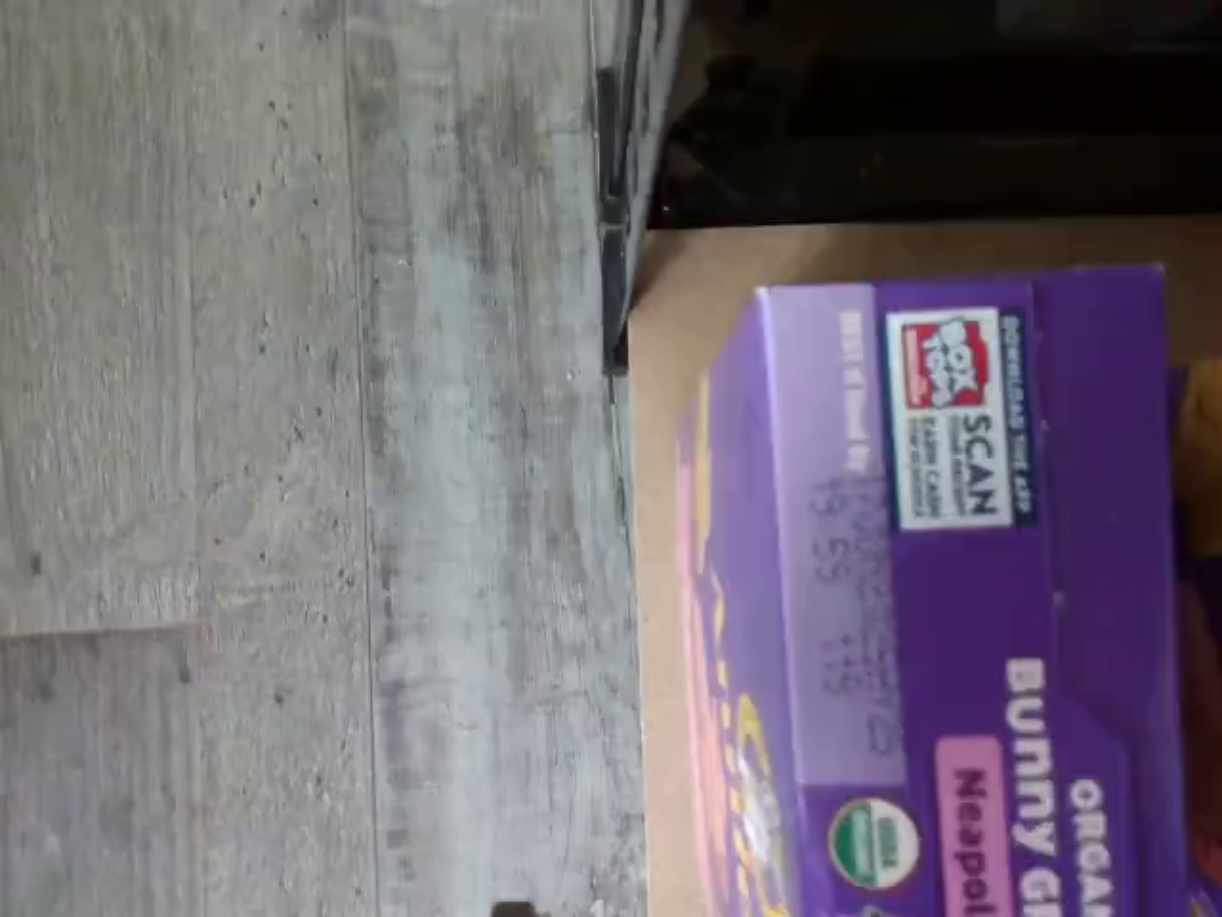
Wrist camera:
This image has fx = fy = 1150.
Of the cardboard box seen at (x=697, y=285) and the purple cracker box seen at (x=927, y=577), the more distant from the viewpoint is the cardboard box.
